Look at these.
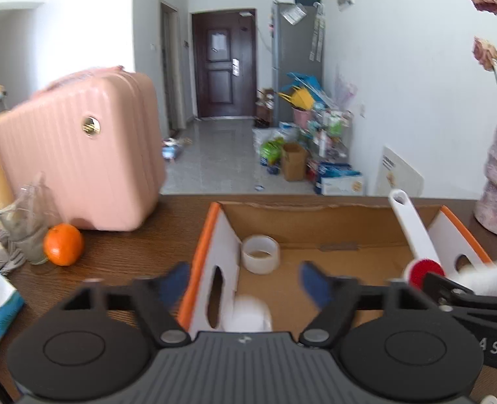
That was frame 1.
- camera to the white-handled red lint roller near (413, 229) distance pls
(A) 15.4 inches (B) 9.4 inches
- (B) 9.4 inches
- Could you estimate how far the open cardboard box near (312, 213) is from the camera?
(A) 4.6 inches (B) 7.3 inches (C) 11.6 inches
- (C) 11.6 inches
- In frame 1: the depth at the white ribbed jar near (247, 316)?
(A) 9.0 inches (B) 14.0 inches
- (A) 9.0 inches
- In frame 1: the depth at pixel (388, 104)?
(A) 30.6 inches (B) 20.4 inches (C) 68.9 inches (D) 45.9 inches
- (D) 45.9 inches
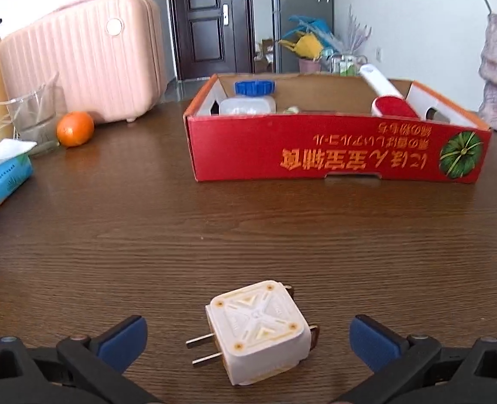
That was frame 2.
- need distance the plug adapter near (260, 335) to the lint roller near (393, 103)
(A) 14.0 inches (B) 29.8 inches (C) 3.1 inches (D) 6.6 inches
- (A) 14.0 inches
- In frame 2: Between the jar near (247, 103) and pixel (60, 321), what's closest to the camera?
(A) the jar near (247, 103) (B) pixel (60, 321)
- (B) pixel (60, 321)
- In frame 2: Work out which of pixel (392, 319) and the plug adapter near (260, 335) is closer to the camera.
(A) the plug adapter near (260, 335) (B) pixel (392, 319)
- (A) the plug adapter near (260, 335)
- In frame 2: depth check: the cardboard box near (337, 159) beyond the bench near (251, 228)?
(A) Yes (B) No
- (A) Yes
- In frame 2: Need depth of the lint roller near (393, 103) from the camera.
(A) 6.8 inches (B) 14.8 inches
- (B) 14.8 inches
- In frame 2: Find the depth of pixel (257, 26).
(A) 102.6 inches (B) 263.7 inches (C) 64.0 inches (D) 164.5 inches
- (D) 164.5 inches
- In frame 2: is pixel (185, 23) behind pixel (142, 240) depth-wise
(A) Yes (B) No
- (A) Yes
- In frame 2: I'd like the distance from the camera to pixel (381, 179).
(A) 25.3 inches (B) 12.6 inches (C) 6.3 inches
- (B) 12.6 inches
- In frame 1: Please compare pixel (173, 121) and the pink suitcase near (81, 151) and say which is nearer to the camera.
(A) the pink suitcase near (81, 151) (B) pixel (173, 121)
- (A) the pink suitcase near (81, 151)
